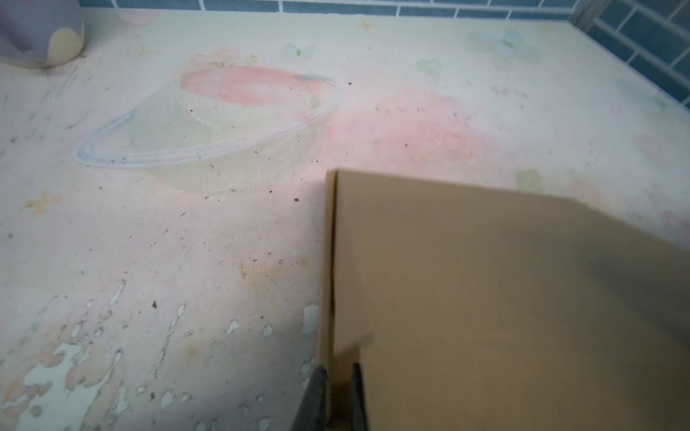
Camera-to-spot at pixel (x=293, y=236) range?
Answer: 20 cm
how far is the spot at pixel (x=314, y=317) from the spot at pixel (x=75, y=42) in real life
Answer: 40 cm
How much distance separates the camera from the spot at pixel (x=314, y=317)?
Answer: 17 cm
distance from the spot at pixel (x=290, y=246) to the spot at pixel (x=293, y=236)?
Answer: 1 cm
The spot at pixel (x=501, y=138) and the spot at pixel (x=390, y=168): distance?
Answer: 16 cm
